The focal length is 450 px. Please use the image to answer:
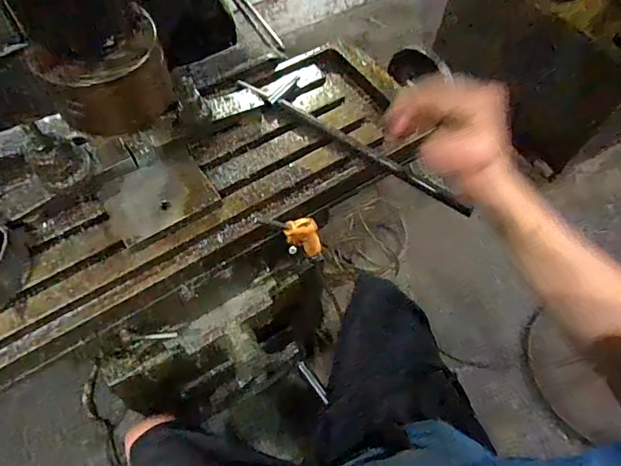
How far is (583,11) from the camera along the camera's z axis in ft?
3.936

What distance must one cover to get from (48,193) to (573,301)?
1.891 feet

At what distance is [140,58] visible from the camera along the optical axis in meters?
0.431

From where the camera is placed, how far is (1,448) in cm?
119.2

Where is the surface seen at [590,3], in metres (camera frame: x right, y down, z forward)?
(0.708, -0.581, 1.162)

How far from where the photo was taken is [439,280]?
5.098ft

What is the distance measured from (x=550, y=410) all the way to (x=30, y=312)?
1.360 meters

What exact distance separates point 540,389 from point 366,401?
0.954 m

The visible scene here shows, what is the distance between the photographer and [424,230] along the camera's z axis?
1517 millimetres

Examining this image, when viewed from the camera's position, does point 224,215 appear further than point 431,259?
No

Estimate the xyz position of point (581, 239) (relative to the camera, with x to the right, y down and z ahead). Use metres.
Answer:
(0.237, 0.005, 0.402)

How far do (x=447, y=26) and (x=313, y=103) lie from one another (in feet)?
4.719

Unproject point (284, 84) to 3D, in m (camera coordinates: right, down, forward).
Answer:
(-0.040, -0.227, 0.683)

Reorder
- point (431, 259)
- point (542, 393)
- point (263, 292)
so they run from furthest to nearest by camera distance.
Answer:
point (431, 259) > point (542, 393) > point (263, 292)

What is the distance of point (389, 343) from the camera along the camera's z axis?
2.287 feet

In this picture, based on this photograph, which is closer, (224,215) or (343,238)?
(224,215)

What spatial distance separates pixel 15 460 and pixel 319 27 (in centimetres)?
206.7

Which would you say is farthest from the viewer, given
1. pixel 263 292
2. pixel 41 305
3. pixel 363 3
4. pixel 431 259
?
pixel 363 3

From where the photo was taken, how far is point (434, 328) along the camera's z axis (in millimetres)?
1610

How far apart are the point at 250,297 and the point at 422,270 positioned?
0.998 metres

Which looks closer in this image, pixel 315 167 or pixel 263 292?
pixel 315 167

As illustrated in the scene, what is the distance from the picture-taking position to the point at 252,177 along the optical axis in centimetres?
61.2

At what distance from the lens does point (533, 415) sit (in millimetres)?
1297
